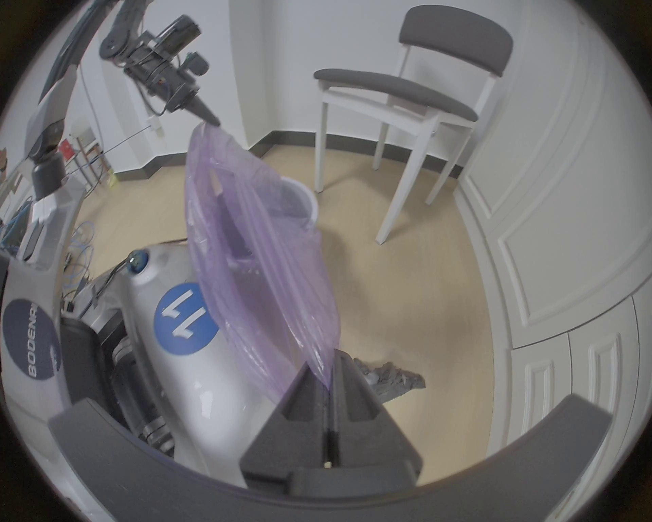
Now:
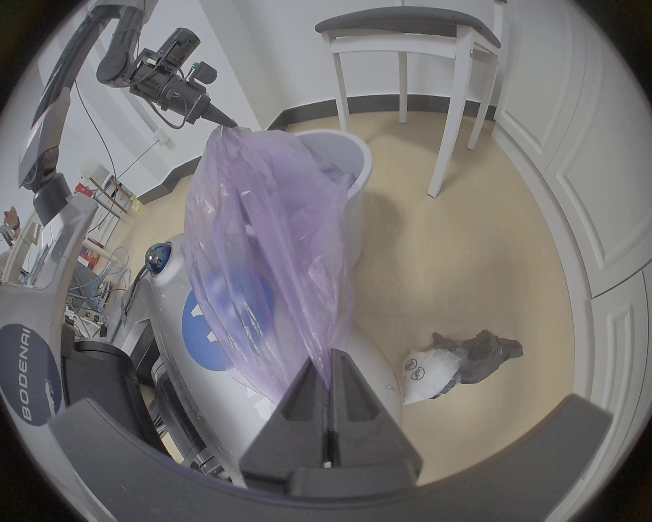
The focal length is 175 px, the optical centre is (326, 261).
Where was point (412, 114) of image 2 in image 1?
[385, 162]
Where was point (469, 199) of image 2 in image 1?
[411, 250]
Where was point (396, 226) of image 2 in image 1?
[341, 263]
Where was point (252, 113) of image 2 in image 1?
[242, 127]
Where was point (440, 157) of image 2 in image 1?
[390, 211]
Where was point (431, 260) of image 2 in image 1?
[363, 297]
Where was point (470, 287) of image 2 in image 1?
[394, 325]
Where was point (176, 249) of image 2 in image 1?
[154, 257]
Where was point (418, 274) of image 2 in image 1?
[351, 308]
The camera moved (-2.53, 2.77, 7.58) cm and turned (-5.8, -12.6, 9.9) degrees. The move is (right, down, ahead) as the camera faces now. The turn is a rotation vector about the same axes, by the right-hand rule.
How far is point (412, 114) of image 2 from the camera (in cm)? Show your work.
Same point in image 1: (385, 162)
Lens distortion: too large to triangulate
Depth ~ 67.2 cm
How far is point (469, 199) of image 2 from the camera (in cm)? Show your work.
Same point in image 1: (411, 250)
Lens distortion: too large to triangulate
Depth ~ 40.8 cm
